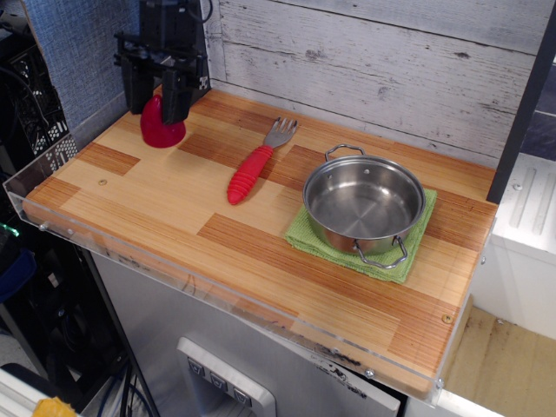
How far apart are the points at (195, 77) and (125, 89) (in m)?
0.077
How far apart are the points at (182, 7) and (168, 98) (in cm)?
7.7
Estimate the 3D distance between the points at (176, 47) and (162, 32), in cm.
1.9
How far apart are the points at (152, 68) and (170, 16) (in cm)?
4.9
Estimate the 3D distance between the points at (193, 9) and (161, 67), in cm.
5.8
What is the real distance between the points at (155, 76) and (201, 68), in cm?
5.0
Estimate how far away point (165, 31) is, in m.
0.441
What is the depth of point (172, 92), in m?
0.449
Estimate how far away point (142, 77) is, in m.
0.480
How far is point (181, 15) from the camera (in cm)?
45.0
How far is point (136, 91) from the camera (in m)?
0.480
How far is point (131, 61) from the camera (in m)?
0.466
